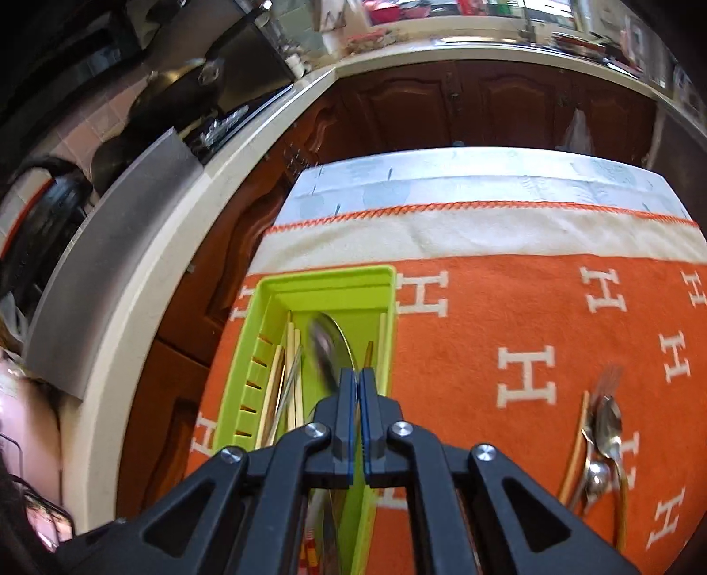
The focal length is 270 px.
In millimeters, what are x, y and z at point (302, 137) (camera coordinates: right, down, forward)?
(-110, -358, 492)

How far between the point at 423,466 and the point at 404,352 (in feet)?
0.459

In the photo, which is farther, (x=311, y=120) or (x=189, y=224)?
(x=311, y=120)

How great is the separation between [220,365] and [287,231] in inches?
6.98

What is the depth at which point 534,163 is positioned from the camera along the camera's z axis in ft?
0.872

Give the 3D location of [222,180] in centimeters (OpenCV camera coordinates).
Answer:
(-17.1, -16.2, 29.6)

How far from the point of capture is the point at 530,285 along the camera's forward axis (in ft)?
0.624

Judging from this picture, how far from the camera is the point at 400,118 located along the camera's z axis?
2.272 feet

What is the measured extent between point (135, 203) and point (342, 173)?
292 mm

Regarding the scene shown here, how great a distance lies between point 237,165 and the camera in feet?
1.036

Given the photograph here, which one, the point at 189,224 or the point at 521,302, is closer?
the point at 521,302

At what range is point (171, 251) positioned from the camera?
0.239 m

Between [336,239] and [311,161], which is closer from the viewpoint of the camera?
[336,239]

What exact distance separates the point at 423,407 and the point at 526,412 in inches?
2.95

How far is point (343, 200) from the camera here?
1.075 ft

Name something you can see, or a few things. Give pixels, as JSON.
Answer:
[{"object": "blurred metal spoon", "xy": [329, 350]}]

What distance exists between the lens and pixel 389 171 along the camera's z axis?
1.095ft

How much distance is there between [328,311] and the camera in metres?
0.238
